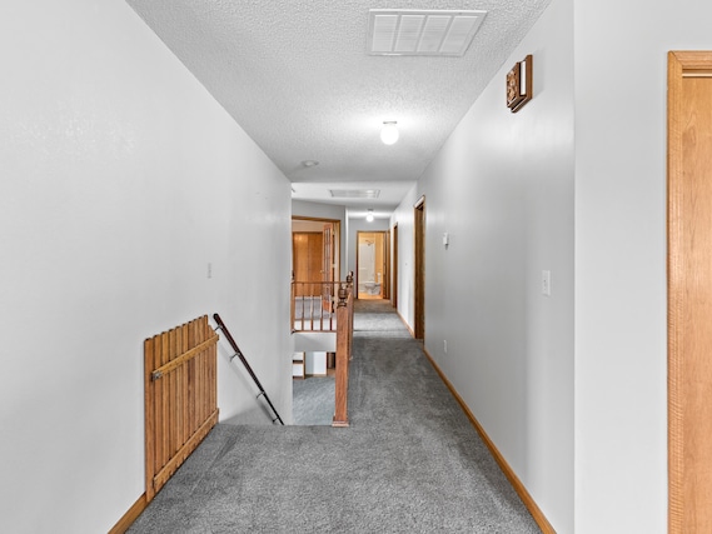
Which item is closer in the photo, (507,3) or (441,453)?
(507,3)

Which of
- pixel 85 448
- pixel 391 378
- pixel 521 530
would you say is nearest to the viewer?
pixel 85 448

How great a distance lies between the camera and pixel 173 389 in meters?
2.24

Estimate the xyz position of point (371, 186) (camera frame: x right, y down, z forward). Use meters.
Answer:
(0.25, -1.36, 6.81)

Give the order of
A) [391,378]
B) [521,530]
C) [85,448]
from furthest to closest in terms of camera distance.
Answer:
[391,378] → [521,530] → [85,448]

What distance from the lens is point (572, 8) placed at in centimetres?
163

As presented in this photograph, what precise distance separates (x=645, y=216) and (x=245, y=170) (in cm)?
323

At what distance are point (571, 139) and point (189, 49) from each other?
2041mm

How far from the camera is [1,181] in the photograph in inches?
47.1

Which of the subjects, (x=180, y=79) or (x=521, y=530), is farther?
(x=180, y=79)

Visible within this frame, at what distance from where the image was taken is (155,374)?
2.01m

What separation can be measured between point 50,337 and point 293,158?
3769mm

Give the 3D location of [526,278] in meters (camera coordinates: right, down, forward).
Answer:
(0.89, 0.06, 2.10)

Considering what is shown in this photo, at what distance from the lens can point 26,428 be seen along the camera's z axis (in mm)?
1290

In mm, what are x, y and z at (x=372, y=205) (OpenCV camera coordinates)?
(381, -1439, 9415)

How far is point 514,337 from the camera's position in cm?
225

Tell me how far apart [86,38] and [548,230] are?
208 centimetres

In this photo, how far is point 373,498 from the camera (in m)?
2.09

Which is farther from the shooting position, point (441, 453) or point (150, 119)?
point (441, 453)

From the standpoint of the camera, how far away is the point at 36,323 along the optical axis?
4.37 feet

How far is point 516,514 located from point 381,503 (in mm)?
660

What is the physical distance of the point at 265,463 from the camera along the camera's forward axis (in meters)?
2.43

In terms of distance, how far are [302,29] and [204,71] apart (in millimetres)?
848
